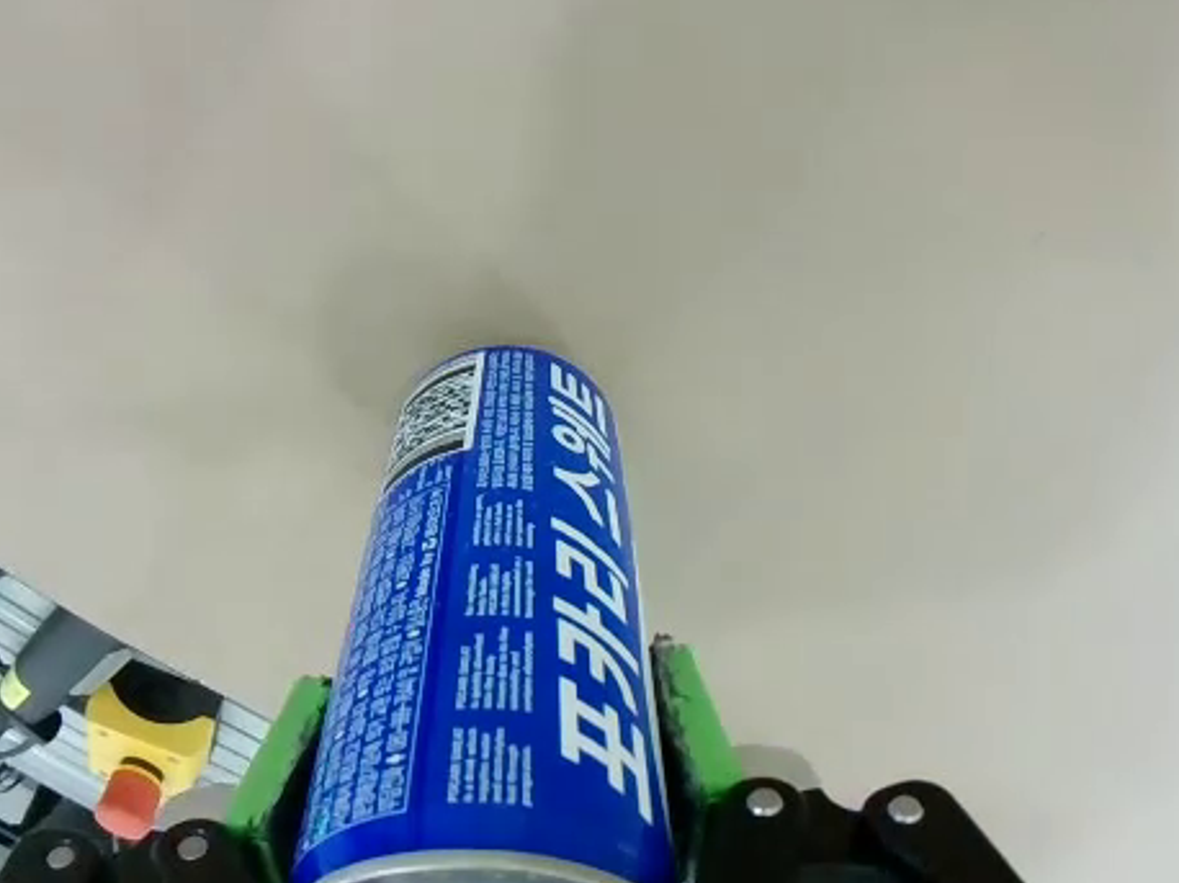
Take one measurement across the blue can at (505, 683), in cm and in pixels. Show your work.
Real size ≈ 4.4 cm
Edge pixels: (333, 683), (652, 683)
Size in the image = 652 − 333 = 319 px
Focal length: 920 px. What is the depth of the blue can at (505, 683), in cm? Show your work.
Distance from the camera = focal length × real size ÷ size in the image = 920 × 4.4 ÷ 319 = 12.7 cm
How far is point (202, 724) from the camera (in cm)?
54.8
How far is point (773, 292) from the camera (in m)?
0.196
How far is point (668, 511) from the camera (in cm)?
24.0
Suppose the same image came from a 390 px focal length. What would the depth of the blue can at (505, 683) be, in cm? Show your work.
Distance from the camera = focal length × real size ÷ size in the image = 390 × 4.4 ÷ 319 = 5.4 cm
